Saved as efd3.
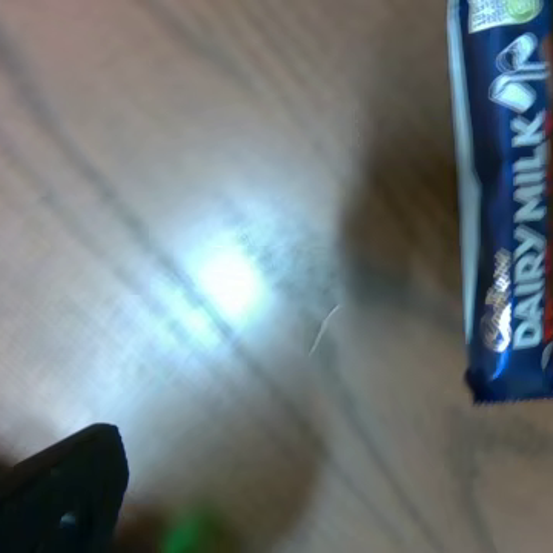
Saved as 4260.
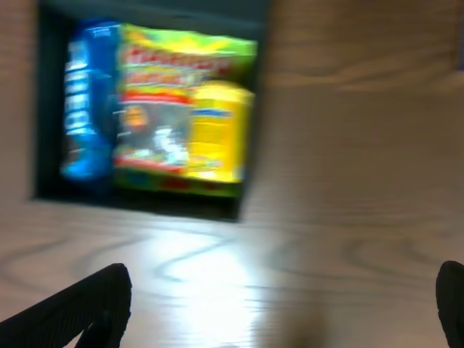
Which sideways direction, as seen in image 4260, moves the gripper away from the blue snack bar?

right

